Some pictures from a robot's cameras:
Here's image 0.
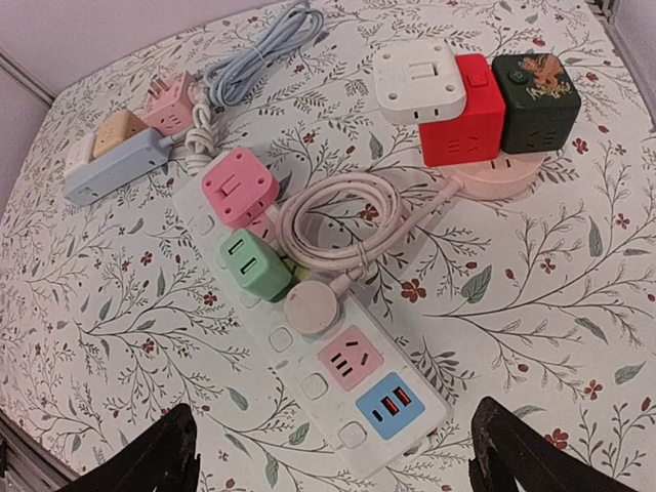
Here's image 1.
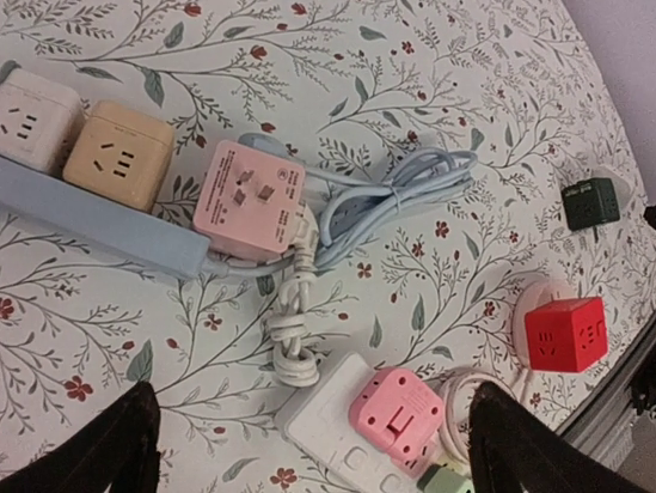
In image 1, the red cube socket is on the right.
